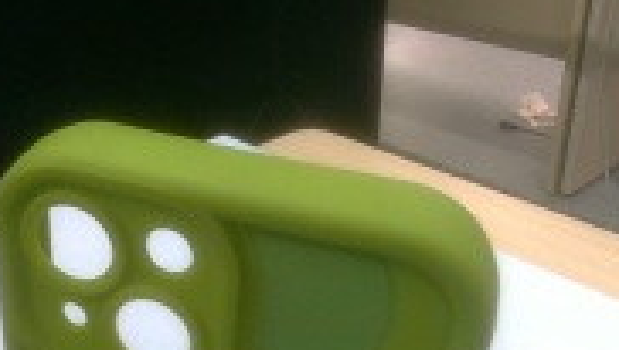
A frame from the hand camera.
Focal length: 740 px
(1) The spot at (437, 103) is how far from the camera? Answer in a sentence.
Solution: It's 246.7 cm away.
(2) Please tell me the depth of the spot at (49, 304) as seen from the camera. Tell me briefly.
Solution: Estimated at 11.4 cm.
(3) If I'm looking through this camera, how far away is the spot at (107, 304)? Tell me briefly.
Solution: Close to 11.1 cm.
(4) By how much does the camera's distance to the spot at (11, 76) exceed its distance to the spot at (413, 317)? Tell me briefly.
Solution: About 102.7 cm further away.
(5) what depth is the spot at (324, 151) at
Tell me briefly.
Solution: Somewhere near 64.0 cm.
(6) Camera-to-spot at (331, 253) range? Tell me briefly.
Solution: About 9.9 cm.
